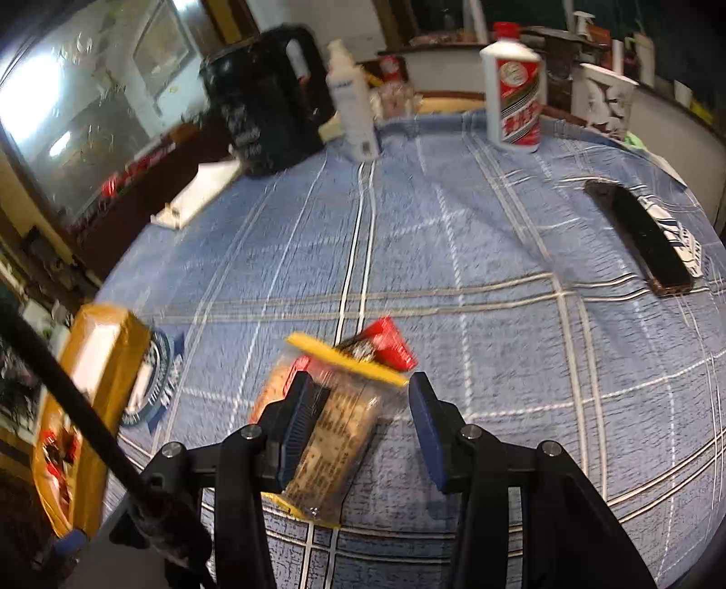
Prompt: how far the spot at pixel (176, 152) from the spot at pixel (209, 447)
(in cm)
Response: 153.4

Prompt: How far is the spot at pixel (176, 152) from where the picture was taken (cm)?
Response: 102.6

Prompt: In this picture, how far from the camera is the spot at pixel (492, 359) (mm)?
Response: 152

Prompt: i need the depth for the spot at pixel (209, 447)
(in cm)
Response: 7.1

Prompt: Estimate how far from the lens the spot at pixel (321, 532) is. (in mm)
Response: 116

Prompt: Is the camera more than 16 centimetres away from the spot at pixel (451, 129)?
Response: yes

